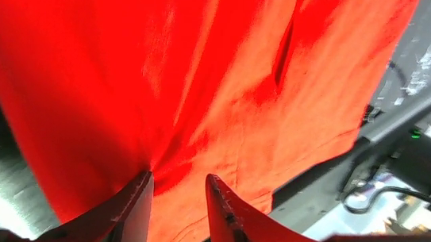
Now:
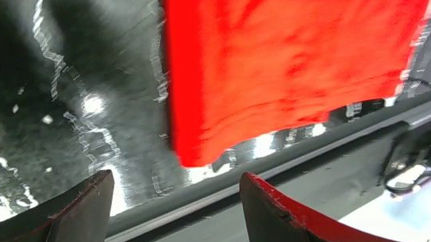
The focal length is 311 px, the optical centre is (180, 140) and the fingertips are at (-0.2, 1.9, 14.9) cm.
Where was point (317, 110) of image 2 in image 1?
[261, 206]
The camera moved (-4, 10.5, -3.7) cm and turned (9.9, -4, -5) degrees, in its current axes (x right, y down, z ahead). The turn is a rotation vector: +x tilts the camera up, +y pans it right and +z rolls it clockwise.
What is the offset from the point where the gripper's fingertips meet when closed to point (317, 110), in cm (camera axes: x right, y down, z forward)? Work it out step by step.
In image 1: (261, 206)
Lens distortion: small
Without the rotation = (261, 206) rotated by (-9.9, 4, 5) degrees = (281, 276)
Disparity in y = 276 - 110 = 166 px
Pixels from centre = 276 - 140 = 136 px
Depth = (focal length × move down - pixels from centre × move ahead) / disparity = (311 × 10.5 - 136 × (-3.7)) / 166 = (3265.5 - (-503.2)) / 166 = 3768.7 / 166 = 22.7 cm
Right of the camera = (x - centre x) × depth / focal length = (317 - 180) × 22.7 / 311 = 10.0 cm
Down from the camera = (y - centre y) × depth / focal length = (110 - 140) × 22.7 / 311 = -2.2 cm
From the fingertips = (right, down, depth) - fingertips = (10.0, -2.2, 22.7) - (-0.2, 1.9, 14.9) = (10.2, -4.1, 7.8) cm
Between the fingers? no
